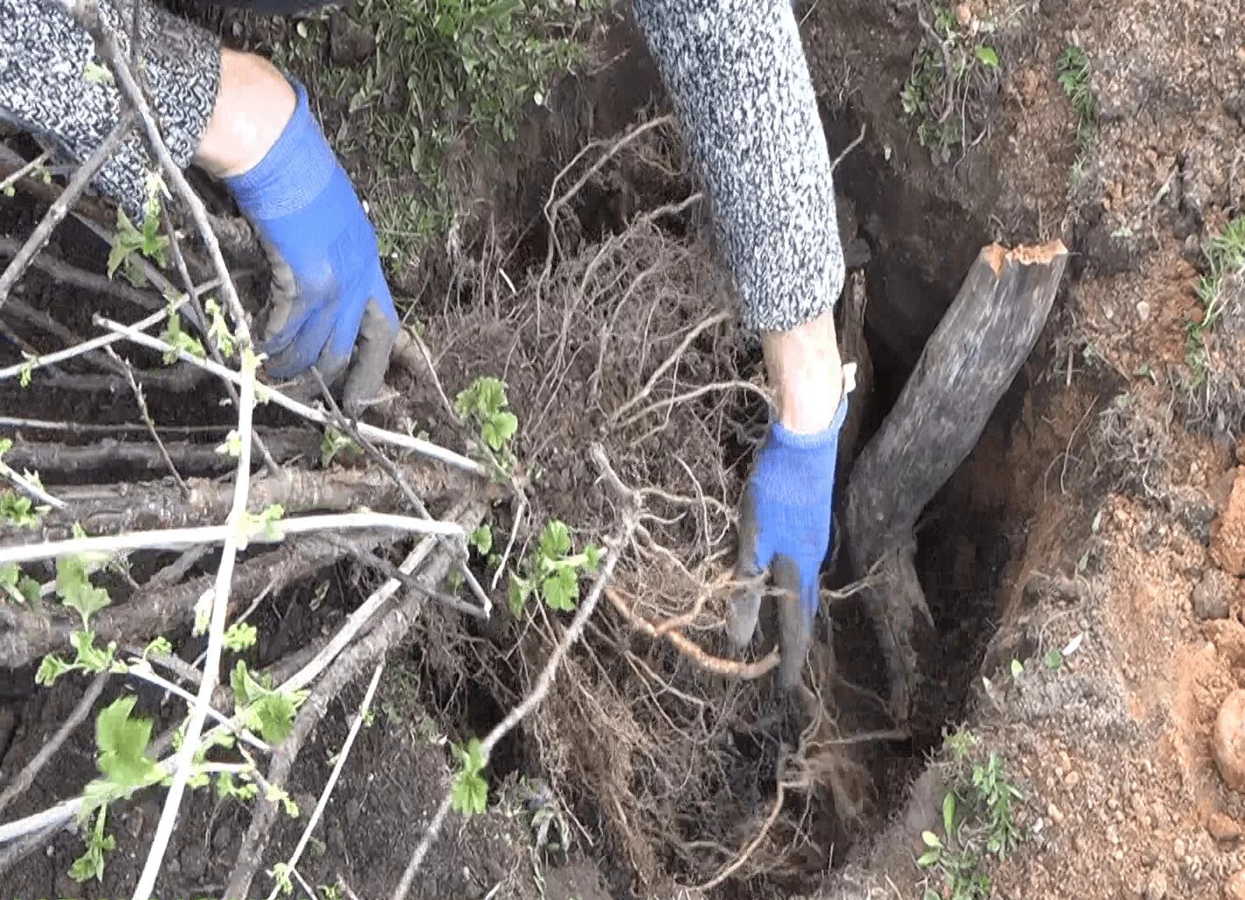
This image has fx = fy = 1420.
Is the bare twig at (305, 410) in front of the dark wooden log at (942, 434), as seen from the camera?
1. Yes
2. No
1
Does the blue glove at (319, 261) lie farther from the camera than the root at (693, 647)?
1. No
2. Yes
1
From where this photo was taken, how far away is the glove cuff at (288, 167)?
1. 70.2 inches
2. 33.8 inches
2
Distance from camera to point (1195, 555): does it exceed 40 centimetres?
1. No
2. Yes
2
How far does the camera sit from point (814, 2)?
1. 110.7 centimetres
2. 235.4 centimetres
1
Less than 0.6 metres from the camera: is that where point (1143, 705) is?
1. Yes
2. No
2
